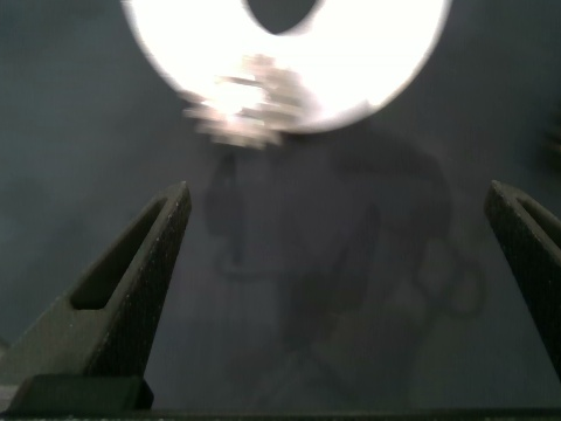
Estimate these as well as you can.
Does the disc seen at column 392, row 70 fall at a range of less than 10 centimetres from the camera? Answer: no
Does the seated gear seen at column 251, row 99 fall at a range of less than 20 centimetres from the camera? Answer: yes
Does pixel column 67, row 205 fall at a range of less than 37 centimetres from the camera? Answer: yes
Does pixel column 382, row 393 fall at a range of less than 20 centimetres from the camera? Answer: no
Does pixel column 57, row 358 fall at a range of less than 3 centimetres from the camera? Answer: no
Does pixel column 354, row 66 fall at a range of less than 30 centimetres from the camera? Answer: yes
